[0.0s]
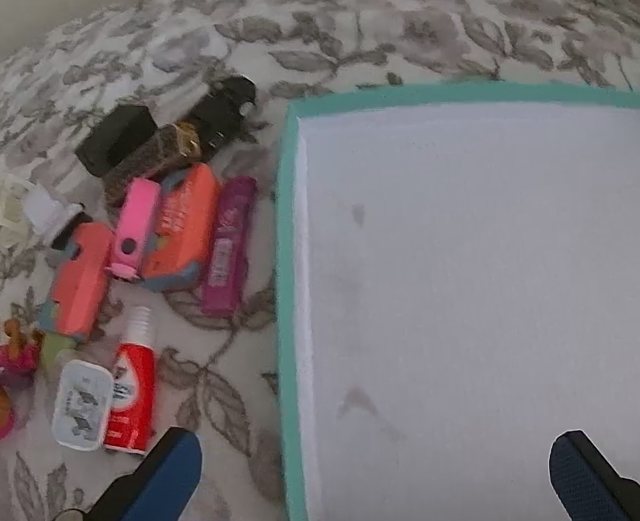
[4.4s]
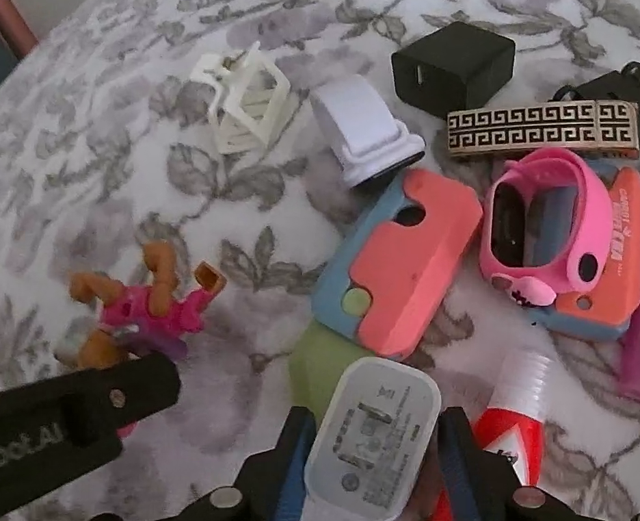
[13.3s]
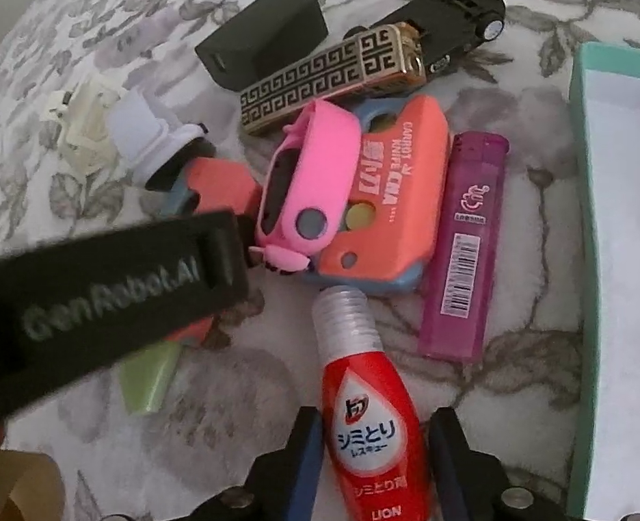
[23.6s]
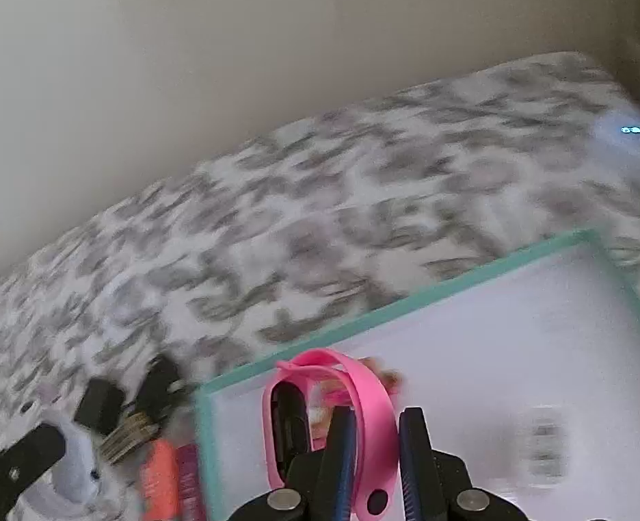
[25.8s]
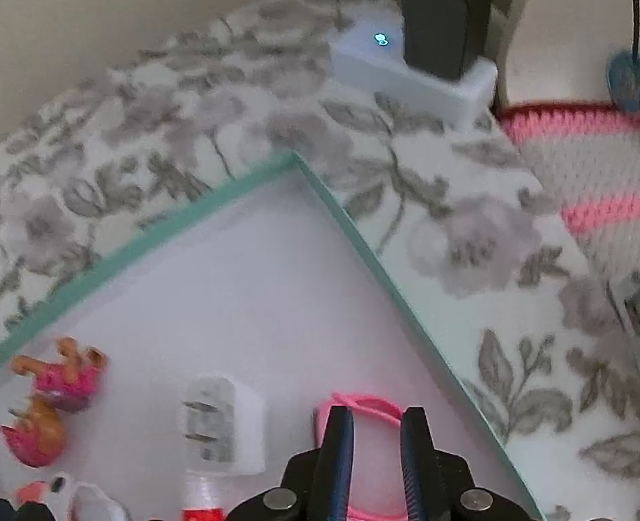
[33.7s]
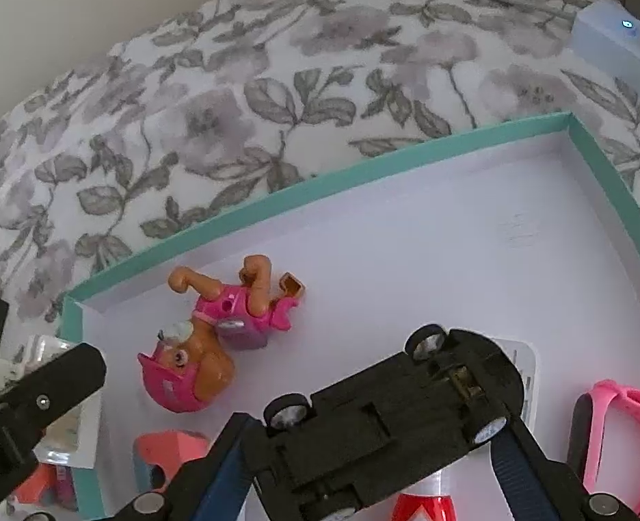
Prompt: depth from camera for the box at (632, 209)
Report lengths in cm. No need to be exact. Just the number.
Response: 15

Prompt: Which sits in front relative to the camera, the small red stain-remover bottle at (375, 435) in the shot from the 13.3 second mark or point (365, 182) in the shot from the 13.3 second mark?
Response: small red stain-remover bottle at (375, 435) in the shot from the 13.3 second mark

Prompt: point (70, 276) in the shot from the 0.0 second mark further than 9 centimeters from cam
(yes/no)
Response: yes

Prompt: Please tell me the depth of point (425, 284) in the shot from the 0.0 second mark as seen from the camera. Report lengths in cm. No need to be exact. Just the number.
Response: 19

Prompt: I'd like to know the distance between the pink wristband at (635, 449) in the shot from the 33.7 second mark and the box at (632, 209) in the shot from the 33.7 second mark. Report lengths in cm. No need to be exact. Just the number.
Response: 11

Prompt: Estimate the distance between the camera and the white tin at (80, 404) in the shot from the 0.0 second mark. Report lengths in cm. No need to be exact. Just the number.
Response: 16

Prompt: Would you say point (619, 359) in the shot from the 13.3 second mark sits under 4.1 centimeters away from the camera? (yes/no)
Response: no

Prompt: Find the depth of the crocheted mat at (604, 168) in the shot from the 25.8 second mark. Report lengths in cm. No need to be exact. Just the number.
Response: 24

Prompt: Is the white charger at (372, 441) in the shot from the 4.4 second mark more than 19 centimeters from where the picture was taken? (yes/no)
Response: no

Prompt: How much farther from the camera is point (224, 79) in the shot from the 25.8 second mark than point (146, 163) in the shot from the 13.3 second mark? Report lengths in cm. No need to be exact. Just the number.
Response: 17

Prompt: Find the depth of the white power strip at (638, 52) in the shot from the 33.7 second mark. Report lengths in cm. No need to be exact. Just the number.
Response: 18

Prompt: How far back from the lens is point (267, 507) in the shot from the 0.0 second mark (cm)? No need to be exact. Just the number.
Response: 16

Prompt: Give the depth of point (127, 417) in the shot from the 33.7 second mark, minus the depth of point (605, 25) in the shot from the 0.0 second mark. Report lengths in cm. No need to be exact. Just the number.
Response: -8

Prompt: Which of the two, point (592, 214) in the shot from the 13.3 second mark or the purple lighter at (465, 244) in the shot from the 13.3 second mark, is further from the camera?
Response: purple lighter at (465, 244) in the shot from the 13.3 second mark

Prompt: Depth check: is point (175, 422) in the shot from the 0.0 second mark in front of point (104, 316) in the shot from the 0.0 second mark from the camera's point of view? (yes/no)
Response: yes

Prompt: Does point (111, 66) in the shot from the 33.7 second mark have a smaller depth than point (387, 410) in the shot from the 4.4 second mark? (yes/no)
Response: no

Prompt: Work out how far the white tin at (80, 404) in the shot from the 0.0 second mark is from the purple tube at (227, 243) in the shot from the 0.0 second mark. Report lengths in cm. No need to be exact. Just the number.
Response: 11

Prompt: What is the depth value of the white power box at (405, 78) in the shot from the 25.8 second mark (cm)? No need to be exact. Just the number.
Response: 25

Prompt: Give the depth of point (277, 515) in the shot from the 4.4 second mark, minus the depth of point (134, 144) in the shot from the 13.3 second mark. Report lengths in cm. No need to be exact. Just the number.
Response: -7

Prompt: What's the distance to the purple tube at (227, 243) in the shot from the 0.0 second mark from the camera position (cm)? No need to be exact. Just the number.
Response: 21

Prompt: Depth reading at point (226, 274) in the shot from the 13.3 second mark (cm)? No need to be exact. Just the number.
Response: 8

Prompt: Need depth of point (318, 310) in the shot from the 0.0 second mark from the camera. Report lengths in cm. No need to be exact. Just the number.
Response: 20

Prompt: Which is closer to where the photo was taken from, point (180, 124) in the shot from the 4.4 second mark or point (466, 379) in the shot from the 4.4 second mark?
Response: point (466, 379) in the shot from the 4.4 second mark

